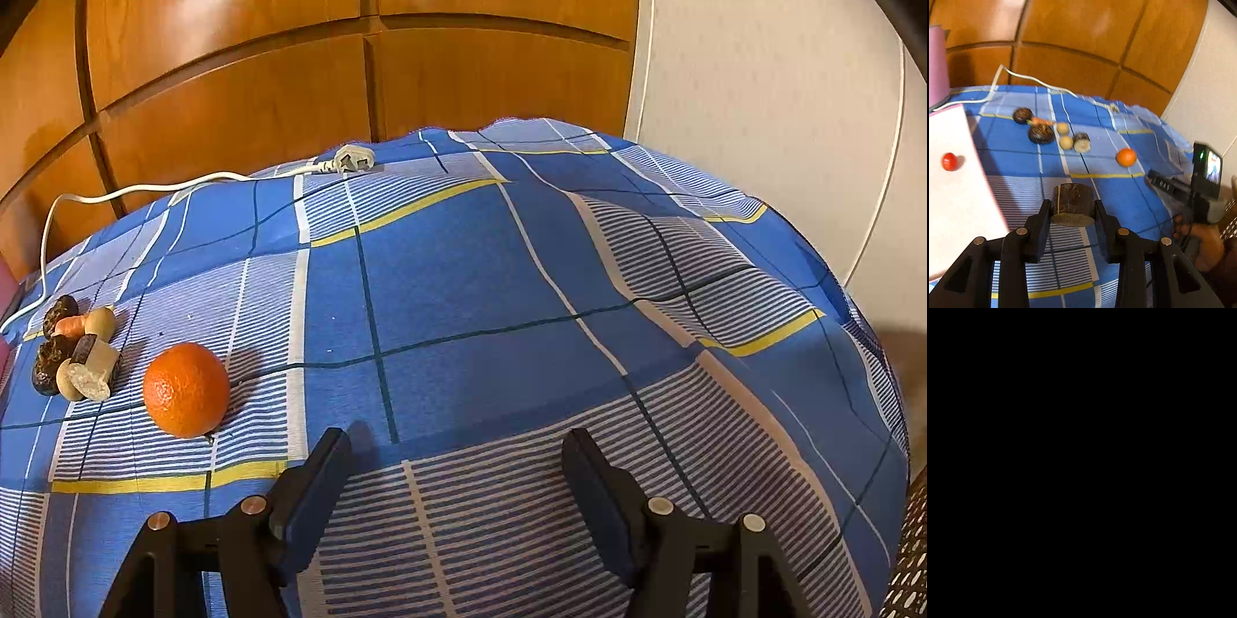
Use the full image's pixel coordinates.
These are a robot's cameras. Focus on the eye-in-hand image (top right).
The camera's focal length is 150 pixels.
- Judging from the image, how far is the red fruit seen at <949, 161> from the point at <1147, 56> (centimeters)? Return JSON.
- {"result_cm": 71.2}
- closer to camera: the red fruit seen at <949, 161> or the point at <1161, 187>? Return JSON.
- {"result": "red fruit seen at <949, 161>"}
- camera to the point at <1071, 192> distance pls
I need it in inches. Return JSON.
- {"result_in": 4.1}
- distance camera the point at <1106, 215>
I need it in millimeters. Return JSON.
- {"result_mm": 93}
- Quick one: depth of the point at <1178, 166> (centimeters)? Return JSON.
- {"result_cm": 39.1}
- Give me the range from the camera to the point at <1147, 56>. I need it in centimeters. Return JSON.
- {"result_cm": 47.3}
